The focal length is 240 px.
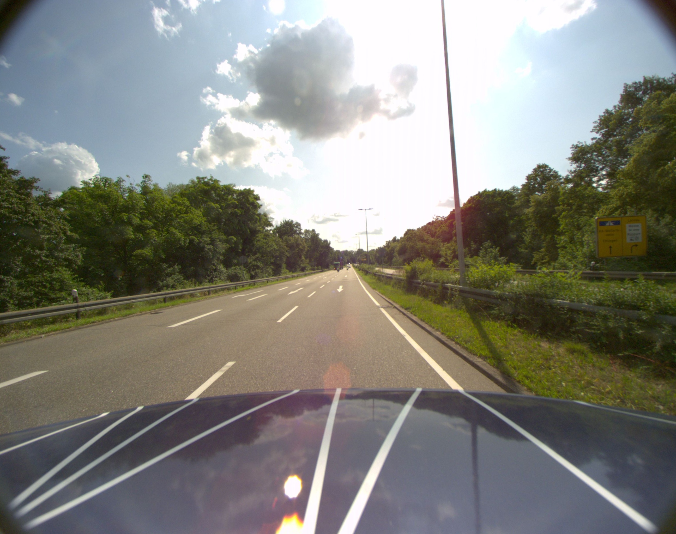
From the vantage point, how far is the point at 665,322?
2.75 meters

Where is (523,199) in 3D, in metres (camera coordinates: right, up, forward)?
(34.51, 13.14, 44.43)

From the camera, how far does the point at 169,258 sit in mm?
23669

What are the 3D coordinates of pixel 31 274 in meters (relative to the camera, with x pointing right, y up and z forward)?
(-13.15, -0.21, 10.13)

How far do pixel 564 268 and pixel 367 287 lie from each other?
42.4 ft

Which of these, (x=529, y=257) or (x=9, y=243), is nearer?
(x=9, y=243)

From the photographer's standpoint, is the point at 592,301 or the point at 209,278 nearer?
the point at 592,301

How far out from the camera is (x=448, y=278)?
788cm

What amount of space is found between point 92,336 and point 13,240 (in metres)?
7.31

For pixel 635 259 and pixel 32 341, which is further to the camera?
pixel 635 259

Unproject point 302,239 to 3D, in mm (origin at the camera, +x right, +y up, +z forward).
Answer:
(-8742, 7170, 56497)

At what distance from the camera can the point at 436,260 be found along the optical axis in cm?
4467

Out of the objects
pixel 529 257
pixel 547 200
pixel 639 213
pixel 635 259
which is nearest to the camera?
pixel 635 259

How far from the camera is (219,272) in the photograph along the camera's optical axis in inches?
964

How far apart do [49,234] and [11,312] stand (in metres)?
5.53

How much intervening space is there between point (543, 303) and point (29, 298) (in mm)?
16545

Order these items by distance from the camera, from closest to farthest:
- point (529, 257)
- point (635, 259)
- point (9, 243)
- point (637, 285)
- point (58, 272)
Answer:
point (9, 243)
point (58, 272)
point (637, 285)
point (635, 259)
point (529, 257)

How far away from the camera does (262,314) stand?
30.2ft

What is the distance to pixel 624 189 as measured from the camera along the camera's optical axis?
1866cm

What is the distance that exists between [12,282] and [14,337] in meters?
4.03

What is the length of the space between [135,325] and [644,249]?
91.6ft

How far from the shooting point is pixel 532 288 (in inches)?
199

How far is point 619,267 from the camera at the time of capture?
1289 centimetres
